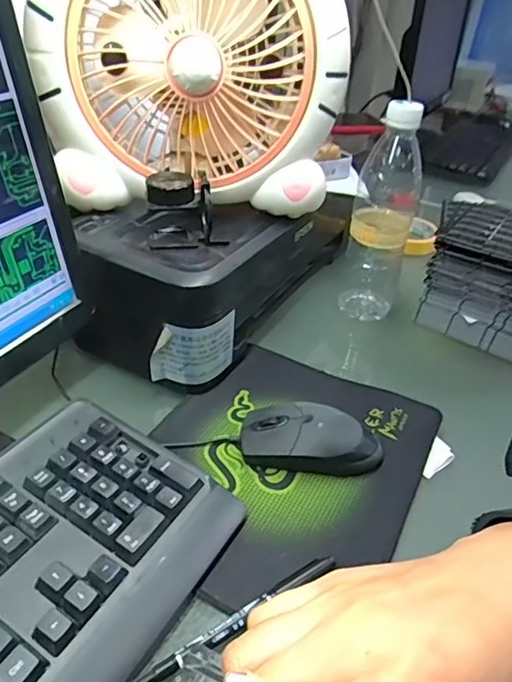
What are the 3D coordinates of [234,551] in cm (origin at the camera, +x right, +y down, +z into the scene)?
(-1.5, 14.3, 36.0)

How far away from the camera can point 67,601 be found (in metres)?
0.295

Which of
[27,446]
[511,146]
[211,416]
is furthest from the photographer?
[511,146]

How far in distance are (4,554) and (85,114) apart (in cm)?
33.2

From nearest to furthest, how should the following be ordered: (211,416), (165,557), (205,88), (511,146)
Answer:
(165,557), (205,88), (211,416), (511,146)

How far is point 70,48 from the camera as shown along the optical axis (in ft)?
1.327

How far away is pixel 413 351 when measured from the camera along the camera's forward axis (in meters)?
0.634

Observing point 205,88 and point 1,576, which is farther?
point 205,88

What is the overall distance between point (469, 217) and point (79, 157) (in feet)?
1.386

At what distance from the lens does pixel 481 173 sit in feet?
3.398

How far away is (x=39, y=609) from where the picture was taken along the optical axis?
29.3 cm

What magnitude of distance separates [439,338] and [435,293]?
5.5cm

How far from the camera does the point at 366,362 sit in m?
0.680

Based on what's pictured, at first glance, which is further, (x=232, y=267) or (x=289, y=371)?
(x=289, y=371)

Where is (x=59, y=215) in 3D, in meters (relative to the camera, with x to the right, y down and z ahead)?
(-0.150, -0.095, 0.402)

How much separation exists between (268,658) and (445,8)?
136.7cm

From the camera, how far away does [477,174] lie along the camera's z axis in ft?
3.430

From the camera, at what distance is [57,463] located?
36.2cm

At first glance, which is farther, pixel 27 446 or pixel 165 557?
pixel 27 446

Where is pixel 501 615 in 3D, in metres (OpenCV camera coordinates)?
(0.085, 0.095, 0.183)

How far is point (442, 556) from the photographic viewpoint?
214mm

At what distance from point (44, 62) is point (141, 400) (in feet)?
0.967

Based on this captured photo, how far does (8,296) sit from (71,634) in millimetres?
225
